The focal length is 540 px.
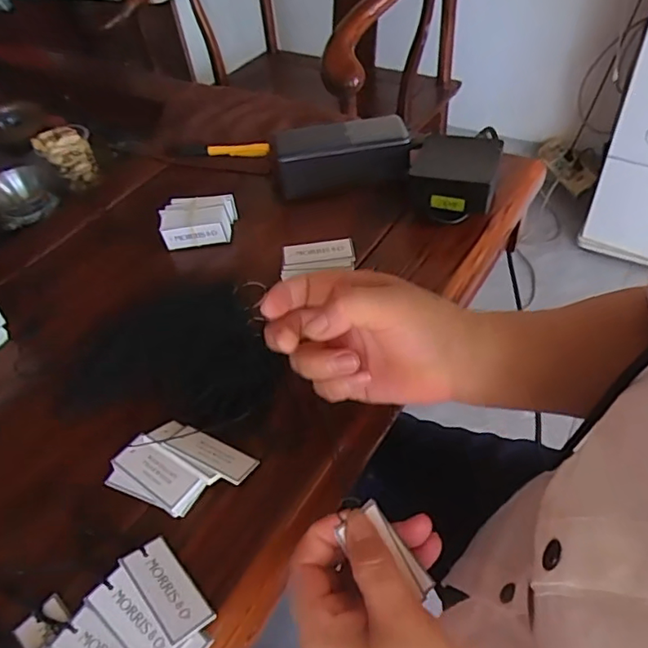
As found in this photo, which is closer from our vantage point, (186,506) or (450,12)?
(186,506)

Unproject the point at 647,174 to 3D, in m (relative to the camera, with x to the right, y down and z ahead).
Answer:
(0.777, -0.360, 1.298)

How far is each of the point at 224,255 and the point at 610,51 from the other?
4.477ft

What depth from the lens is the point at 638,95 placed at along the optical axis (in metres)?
1.210

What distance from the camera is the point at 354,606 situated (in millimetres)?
242

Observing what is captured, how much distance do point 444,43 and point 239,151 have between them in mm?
900

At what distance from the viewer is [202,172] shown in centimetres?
60.0

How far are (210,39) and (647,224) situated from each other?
132.4 centimetres

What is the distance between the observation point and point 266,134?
63.5 centimetres

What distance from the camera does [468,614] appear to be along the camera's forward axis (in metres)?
0.354

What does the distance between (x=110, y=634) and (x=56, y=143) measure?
536 mm

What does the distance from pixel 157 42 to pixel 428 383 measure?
4.529 feet

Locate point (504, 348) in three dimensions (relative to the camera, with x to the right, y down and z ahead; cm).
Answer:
(10.6, 1.5, 31.8)

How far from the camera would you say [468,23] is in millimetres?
1355

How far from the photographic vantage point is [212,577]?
29.8 centimetres

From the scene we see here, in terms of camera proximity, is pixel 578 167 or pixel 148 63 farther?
pixel 578 167

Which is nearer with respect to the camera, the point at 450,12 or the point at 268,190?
the point at 268,190

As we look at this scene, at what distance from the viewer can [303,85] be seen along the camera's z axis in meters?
1.464

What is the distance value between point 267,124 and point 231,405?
15.67 inches

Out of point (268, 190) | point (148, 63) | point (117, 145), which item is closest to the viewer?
point (268, 190)

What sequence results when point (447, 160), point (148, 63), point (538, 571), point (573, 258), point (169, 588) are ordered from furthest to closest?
point (573, 258) → point (148, 63) → point (447, 160) → point (169, 588) → point (538, 571)

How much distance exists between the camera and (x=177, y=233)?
1.606 ft

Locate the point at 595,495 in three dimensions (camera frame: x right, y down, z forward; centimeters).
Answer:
(11.1, 7.0, 22.1)
